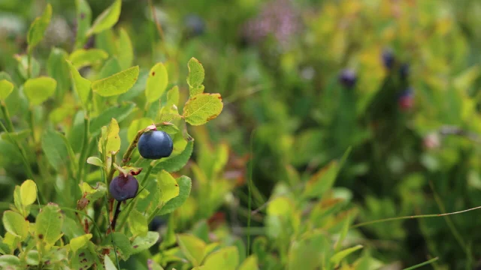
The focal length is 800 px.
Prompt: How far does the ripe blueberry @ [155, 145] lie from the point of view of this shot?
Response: Estimated at 16.9 cm.

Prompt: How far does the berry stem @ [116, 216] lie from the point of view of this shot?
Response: Estimated at 18.4 cm.

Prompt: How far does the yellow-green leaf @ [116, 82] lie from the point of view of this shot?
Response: Estimated at 18.4 cm.

